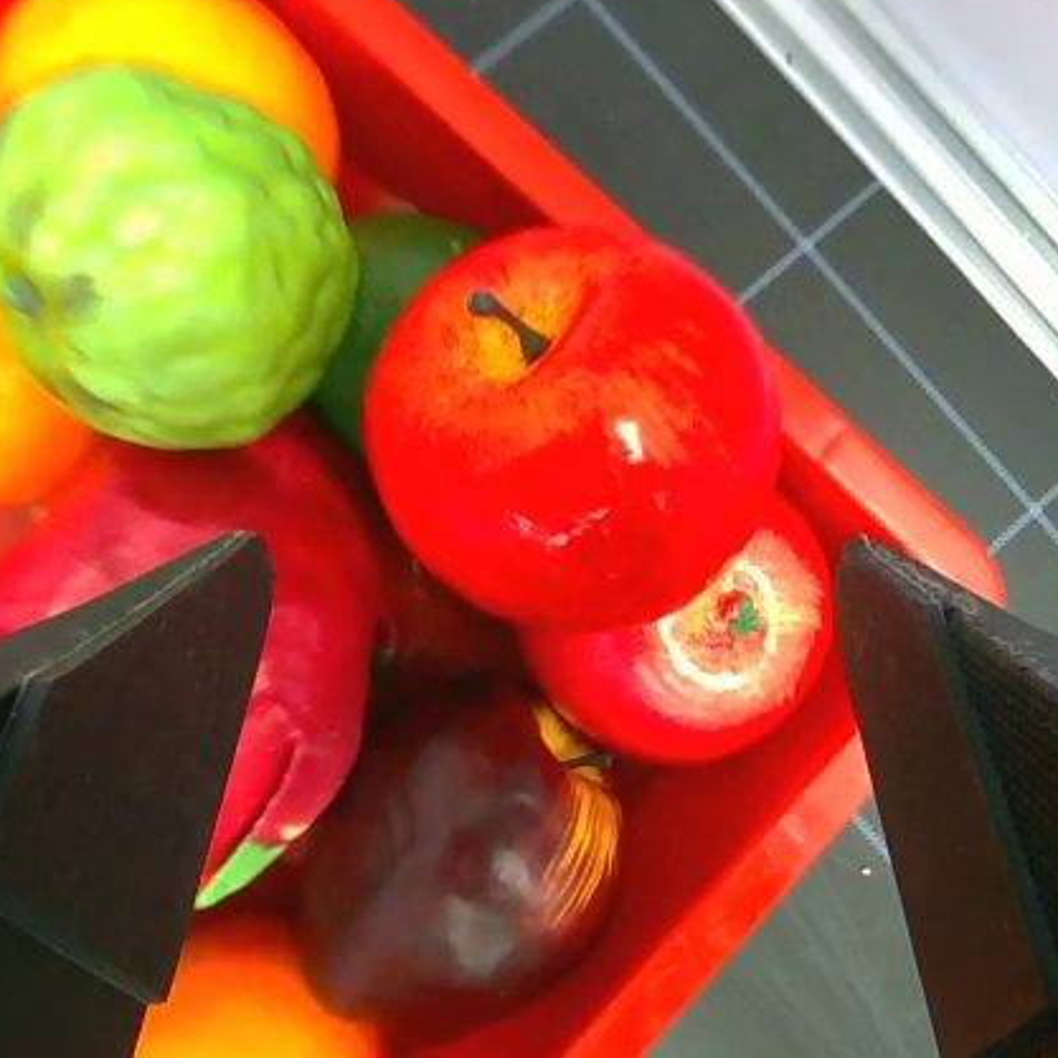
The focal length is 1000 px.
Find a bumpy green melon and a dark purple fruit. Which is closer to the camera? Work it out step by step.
Bumpy green melon: at (156, 260), depth ≈ 17.3 cm
Dark purple fruit: at (460, 843), depth ≈ 21.7 cm
Comparison: 17.3 < 21.7
Answer: bumpy green melon
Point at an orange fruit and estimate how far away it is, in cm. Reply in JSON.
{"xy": [156, 31], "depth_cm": 21.5}
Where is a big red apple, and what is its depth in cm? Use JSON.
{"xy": [567, 424], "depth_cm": 16.7}
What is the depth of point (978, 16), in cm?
30.8
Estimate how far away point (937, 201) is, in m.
0.317
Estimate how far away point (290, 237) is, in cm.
18.4
